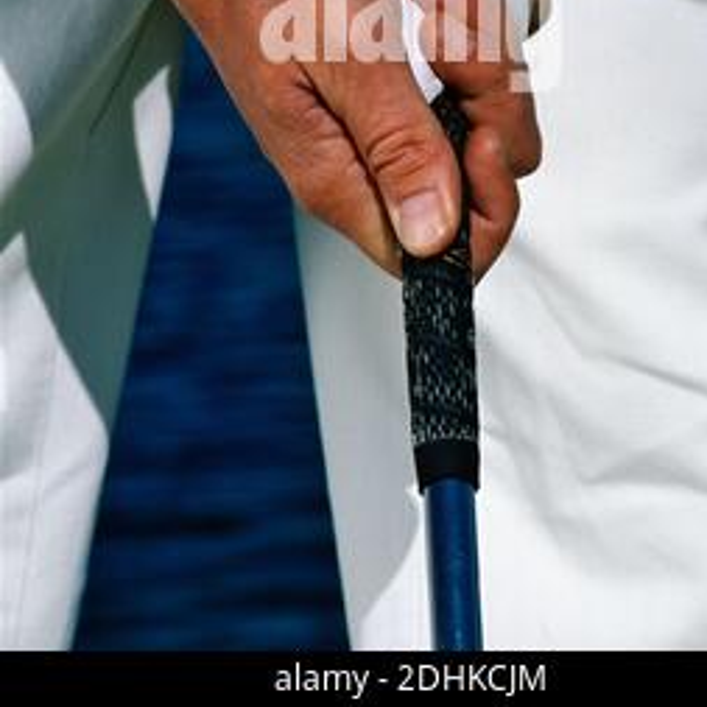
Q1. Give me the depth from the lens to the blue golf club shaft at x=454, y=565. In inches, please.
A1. Somewhere near 64.1in.

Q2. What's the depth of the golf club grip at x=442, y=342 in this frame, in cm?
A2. It's roughly 163.1cm from the lens.

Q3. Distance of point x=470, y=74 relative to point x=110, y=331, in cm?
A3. 35.4cm or so.

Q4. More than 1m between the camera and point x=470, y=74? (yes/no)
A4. yes

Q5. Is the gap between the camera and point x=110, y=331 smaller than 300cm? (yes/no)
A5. yes

